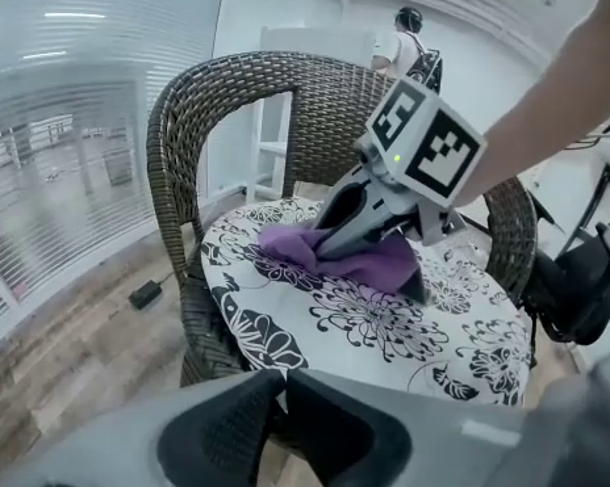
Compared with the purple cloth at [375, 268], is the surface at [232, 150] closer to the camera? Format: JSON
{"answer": false}
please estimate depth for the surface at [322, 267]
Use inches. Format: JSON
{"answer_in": 8.4}
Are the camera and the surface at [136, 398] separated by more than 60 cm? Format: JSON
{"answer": false}
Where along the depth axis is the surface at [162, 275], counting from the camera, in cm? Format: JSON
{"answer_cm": 60.2}
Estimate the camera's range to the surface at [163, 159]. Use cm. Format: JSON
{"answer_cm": 14.7}
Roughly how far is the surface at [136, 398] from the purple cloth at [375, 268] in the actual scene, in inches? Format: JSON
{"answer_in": 21.8}
